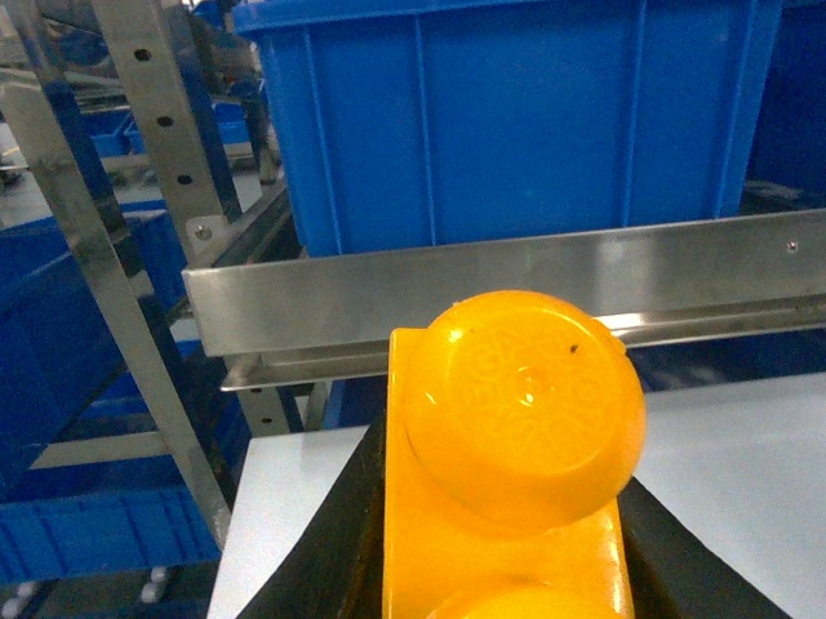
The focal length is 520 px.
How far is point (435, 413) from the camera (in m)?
0.064
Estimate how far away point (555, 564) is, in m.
0.067
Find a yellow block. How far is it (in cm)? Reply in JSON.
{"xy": [516, 426], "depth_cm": 6.2}
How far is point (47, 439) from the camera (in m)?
0.573
